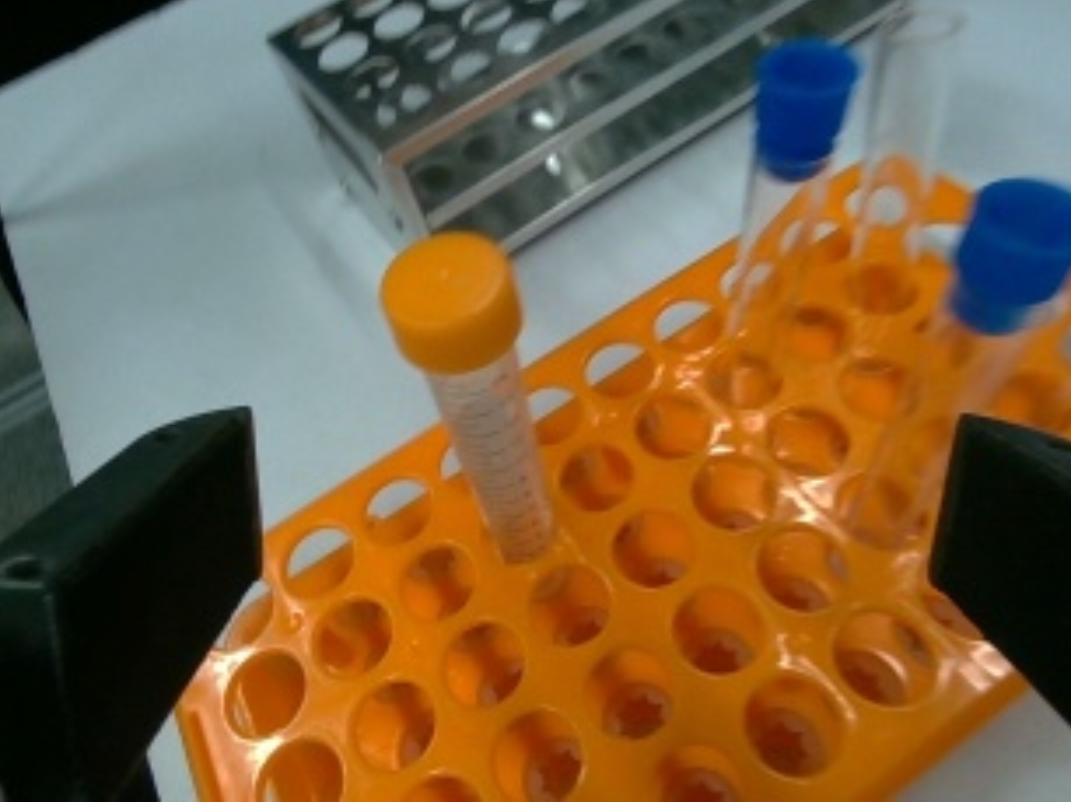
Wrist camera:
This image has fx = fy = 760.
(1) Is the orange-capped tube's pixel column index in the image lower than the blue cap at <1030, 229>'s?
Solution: yes
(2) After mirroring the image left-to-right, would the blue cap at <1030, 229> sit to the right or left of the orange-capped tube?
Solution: left
